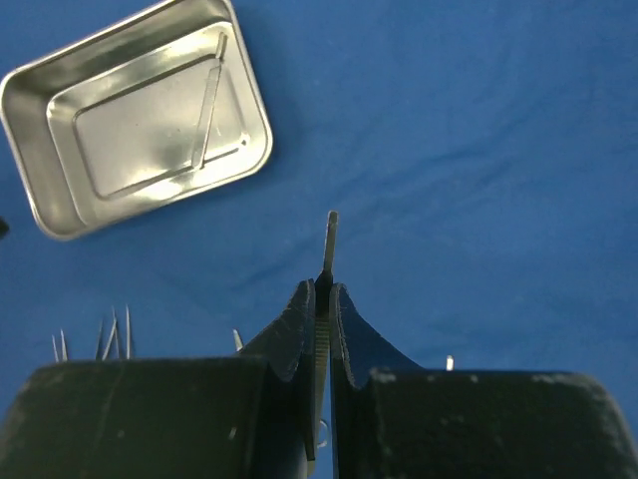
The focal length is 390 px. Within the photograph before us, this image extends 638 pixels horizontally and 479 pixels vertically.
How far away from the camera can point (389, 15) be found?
1.078 ft

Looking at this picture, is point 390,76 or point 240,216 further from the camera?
point 240,216

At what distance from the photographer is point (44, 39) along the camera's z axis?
0.385 m

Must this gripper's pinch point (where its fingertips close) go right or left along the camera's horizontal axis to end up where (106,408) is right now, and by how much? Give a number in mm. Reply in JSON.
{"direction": "left", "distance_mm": 16}

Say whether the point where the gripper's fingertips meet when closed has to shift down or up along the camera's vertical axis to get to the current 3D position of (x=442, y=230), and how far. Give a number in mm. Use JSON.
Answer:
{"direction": "up", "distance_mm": 31}

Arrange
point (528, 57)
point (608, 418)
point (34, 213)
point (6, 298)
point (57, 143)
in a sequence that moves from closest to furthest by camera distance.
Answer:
point (608, 418), point (528, 57), point (34, 213), point (57, 143), point (6, 298)

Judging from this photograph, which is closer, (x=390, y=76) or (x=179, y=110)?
(x=390, y=76)

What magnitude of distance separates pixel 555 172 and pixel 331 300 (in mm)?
278

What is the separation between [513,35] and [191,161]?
0.298 metres

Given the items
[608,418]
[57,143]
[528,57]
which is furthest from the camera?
[57,143]

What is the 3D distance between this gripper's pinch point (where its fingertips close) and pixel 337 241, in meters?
0.205

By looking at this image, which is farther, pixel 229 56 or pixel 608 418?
pixel 229 56

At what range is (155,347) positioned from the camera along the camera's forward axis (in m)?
0.394

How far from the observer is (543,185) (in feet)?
1.045

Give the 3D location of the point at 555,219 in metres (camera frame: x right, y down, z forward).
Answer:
(0.188, -0.022, 0.319)

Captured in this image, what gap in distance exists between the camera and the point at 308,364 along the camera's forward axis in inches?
3.04

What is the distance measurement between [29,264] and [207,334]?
0.213 meters

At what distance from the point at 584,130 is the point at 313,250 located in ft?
0.799

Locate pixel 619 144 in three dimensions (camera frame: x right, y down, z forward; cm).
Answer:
(23.2, -8.0, 30.7)

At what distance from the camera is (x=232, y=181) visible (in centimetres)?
35.0

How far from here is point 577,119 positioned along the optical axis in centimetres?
31.0

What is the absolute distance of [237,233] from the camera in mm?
368

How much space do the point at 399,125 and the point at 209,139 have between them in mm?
174

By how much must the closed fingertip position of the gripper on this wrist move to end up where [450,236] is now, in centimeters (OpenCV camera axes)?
(10.7, -2.6, 18.6)

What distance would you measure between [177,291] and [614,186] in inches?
15.54

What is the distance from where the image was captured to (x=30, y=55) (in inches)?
15.32

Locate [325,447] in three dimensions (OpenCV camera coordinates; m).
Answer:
(-0.001, 0.192, 0.372)
